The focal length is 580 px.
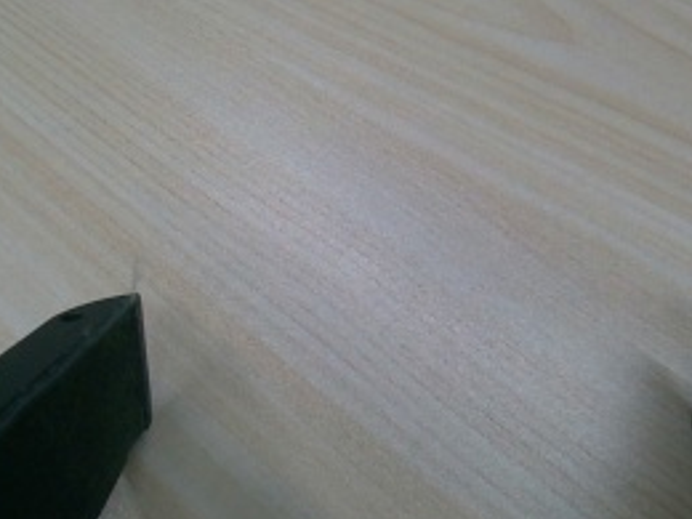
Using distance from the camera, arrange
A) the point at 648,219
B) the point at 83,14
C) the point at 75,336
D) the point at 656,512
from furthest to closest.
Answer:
the point at 83,14 → the point at 648,219 → the point at 656,512 → the point at 75,336

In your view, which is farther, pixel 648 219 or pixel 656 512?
pixel 648 219

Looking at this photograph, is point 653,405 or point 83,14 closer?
point 653,405

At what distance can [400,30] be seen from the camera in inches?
5.59

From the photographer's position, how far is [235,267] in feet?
0.37

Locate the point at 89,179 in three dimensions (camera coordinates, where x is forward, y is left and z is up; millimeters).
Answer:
(123, 53, 17)

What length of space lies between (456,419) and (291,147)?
0.07m

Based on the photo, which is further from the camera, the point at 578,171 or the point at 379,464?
the point at 578,171

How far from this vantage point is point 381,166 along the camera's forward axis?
0.401 ft

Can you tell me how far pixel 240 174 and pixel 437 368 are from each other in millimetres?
57

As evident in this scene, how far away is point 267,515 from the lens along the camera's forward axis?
3.56 inches

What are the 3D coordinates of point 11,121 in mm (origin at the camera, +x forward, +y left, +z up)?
(131, 74, 31)

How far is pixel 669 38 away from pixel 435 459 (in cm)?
11.7

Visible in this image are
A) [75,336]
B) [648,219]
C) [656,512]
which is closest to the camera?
[75,336]

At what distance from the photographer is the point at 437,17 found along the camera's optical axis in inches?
5.68

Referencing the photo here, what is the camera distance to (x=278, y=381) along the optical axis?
0.10 metres

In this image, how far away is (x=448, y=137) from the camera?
12.6 centimetres

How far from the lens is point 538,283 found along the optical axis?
0.11 meters

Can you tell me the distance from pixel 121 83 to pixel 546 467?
4.75 inches

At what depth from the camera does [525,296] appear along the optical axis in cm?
10.7

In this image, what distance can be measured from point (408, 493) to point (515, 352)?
3.1cm

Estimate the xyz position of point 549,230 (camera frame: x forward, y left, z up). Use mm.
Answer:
(114, -40, 6)

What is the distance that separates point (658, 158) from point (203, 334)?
100mm
